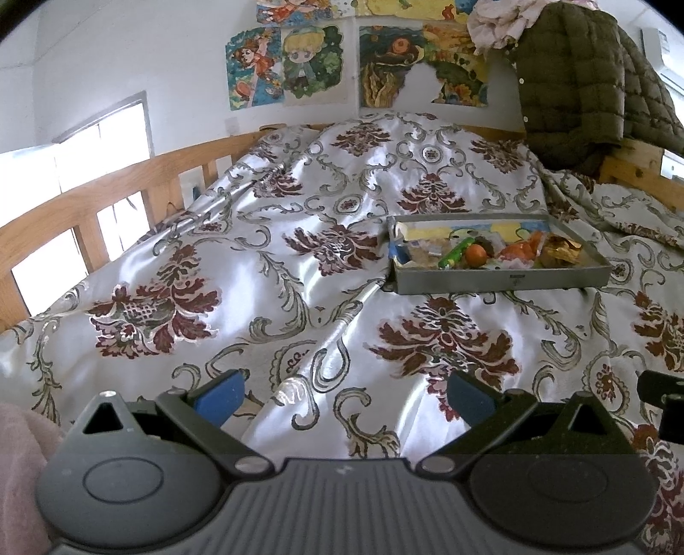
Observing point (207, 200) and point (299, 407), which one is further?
point (207, 200)

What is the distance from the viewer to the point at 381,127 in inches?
32.50

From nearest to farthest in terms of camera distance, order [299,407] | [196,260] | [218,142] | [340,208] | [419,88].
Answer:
[299,407], [196,260], [340,208], [218,142], [419,88]

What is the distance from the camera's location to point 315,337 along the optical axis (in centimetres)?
29.6

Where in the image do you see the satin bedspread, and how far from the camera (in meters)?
[299,273], 0.397 meters

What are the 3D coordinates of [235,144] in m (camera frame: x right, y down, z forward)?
(-0.349, -0.478, 0.877)

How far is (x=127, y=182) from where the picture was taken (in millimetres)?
439

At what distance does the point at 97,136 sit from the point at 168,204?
1.39 meters

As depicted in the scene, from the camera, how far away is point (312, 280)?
409mm

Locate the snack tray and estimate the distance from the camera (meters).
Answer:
(500,282), 0.399 meters

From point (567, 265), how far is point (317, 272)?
14.74 inches

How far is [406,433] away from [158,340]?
254 mm

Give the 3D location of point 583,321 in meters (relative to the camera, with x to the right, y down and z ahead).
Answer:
(0.317, 0.033, 0.336)

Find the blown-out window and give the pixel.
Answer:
(77,167)

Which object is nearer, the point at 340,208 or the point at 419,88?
the point at 340,208

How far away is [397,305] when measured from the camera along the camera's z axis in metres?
0.39

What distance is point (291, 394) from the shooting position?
0.759ft

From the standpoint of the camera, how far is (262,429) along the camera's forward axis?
0.655 feet

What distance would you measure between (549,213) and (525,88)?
1.729 feet

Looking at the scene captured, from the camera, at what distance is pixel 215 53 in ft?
3.29
